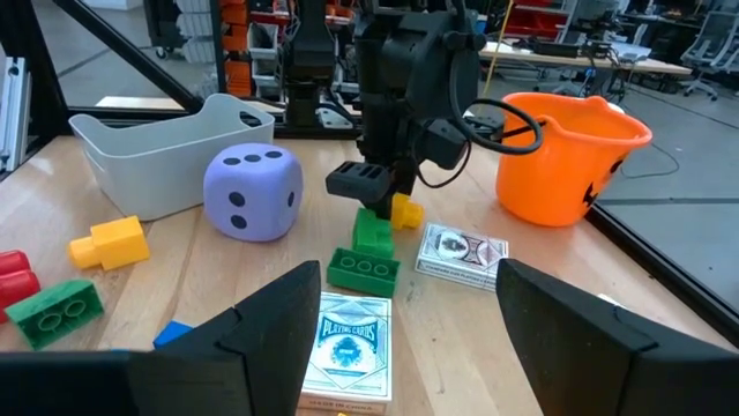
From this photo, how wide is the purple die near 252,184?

9.8 centimeters

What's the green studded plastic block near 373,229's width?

4.0 centimeters

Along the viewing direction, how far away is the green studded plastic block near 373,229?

38.0 centimeters

